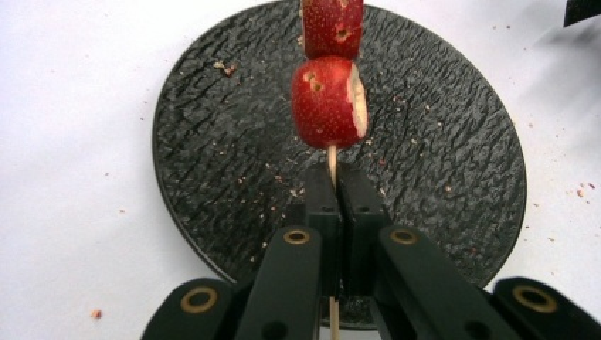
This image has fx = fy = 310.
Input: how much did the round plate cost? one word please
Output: unknown
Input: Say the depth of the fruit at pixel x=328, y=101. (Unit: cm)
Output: The fruit at pixel x=328, y=101 sits about 9.0 cm away.
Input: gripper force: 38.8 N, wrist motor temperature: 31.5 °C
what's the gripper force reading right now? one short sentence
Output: the gripper force is 38.8 N.
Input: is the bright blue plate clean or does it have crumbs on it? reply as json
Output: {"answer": "it has crumbs on it", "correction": "the plate is black, not bright blue"}
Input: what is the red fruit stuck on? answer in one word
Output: skewer
